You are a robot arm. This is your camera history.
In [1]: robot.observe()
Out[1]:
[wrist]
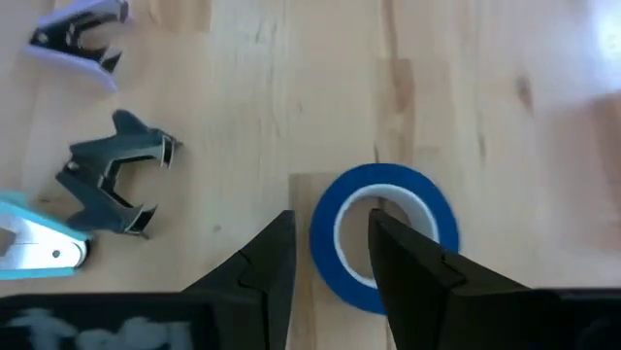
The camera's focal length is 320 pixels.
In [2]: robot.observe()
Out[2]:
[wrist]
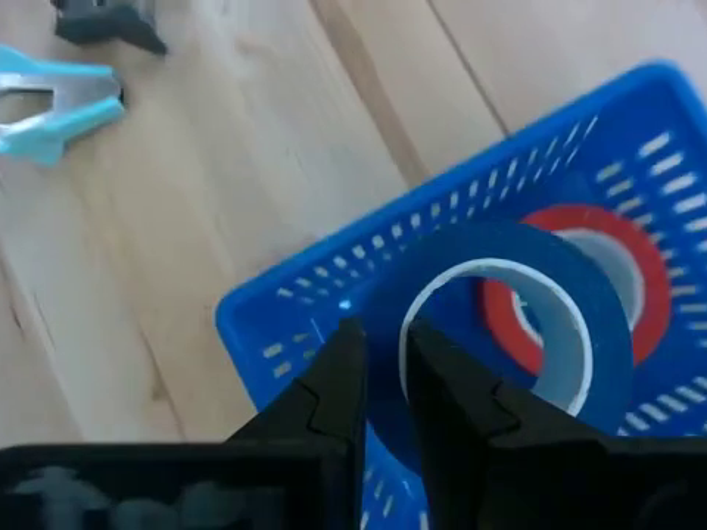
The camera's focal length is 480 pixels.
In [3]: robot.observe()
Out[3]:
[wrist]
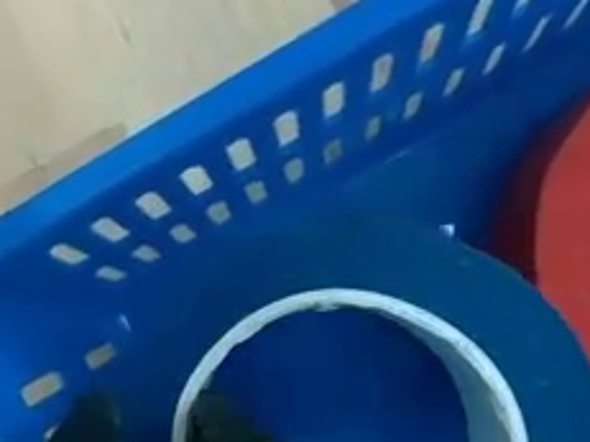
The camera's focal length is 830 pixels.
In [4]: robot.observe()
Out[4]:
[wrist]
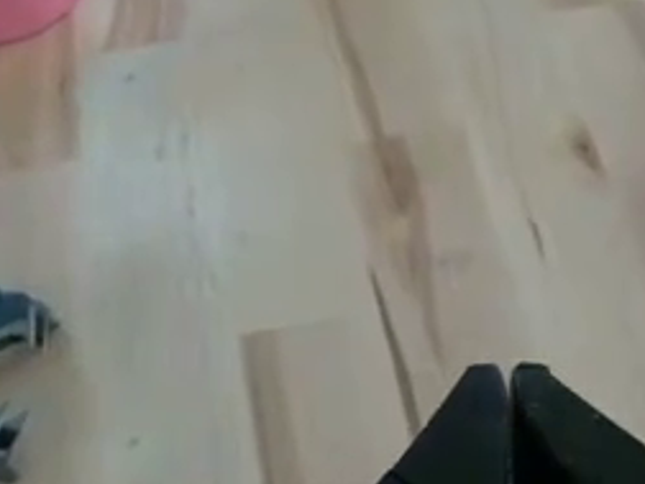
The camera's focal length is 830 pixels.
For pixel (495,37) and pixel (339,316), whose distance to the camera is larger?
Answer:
Pixel (495,37) lies farther out.
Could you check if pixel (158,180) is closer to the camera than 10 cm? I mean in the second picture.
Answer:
no
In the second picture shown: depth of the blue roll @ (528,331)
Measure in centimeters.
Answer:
Approximately 15.6 cm.
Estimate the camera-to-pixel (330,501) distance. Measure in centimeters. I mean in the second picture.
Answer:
I'd estimate 4.1 cm.
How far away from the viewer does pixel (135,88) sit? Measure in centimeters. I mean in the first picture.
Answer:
That's 16.5 cm.
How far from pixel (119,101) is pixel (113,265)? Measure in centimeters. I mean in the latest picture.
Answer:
About 6.9 cm apart.
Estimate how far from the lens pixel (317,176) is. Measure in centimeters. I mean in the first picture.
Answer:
Approximately 15.7 cm.
